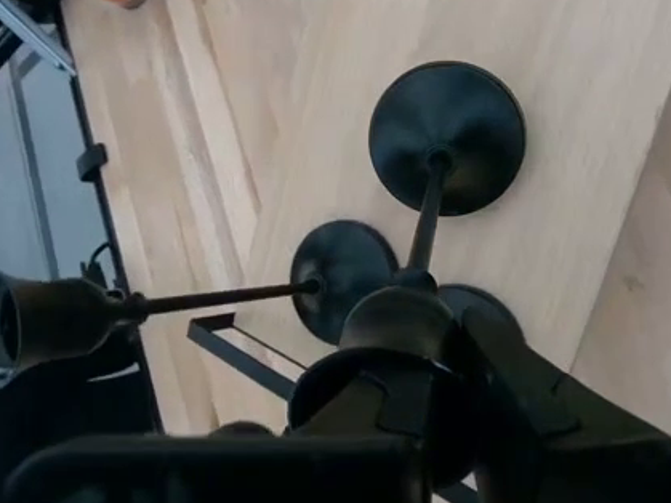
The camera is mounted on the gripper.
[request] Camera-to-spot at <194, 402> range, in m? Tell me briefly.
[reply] It's about 0.590 m away.
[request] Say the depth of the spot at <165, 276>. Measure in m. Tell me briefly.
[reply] Somewhere near 0.619 m.
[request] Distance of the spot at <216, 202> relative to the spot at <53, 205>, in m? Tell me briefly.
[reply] Estimated: 2.404 m.
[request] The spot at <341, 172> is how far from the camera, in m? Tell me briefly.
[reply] Estimated at 0.289 m.
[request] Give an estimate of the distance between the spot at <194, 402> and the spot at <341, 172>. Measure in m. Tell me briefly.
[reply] It comes to 0.399 m.
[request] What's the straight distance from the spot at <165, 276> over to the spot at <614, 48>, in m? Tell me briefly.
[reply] They're about 0.530 m apart.
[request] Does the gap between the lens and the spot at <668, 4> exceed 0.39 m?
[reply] no
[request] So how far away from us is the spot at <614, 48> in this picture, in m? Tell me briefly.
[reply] The depth is 0.205 m.
